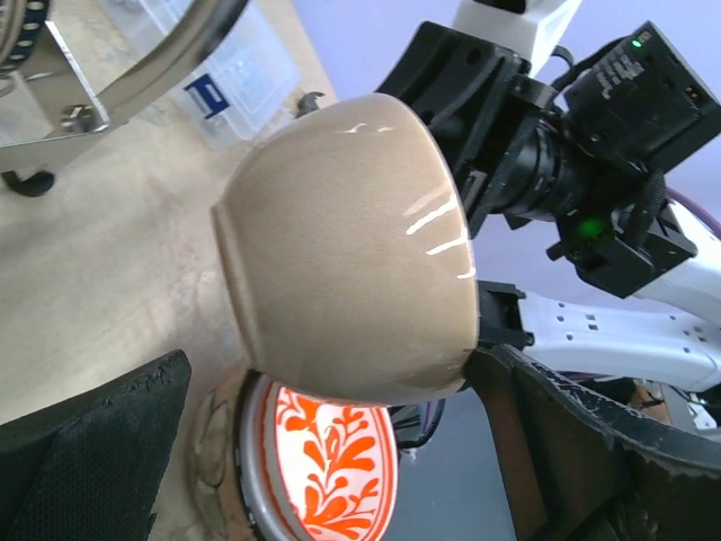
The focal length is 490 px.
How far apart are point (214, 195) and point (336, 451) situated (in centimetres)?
20.7

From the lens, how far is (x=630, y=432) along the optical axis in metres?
0.083

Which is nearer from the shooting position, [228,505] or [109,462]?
[109,462]

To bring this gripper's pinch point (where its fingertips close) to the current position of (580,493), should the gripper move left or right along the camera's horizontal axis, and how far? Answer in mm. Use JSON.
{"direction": "right", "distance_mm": 47}

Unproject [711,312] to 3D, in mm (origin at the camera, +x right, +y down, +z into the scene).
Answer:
(267, 32, 360)

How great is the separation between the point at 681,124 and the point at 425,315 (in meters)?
0.197

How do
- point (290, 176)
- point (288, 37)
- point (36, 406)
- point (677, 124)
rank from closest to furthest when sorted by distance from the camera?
point (290, 176), point (36, 406), point (677, 124), point (288, 37)

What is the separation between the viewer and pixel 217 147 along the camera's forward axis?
1.257 ft

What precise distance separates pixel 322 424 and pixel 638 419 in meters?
0.248

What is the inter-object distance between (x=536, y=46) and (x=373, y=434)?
23.9cm

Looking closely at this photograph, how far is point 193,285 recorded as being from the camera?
1.061 ft

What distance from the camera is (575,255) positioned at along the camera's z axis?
30.8cm

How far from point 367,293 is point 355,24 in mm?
587

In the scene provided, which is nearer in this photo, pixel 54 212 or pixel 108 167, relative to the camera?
pixel 54 212

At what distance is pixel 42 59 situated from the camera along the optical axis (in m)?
0.201

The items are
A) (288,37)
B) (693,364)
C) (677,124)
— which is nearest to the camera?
(677,124)

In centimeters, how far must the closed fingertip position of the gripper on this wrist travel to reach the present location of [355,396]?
1.4

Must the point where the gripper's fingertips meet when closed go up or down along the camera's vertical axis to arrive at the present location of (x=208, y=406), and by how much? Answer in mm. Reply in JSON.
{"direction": "down", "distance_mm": 45}

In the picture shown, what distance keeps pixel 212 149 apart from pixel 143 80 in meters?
0.190

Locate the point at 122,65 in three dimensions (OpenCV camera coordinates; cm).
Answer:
(-16.2, -13.9, 32.9)

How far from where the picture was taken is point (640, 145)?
25.2 centimetres

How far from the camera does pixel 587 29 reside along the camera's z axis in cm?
55.8

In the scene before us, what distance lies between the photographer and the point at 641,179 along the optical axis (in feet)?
0.876

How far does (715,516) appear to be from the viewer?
0.179ft

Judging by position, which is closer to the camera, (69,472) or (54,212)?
(69,472)

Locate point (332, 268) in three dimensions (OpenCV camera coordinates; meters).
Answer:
(-0.008, 0.000, 0.137)

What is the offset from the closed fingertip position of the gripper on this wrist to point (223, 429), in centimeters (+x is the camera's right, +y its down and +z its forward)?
(-6.1, 5.1, 8.8)
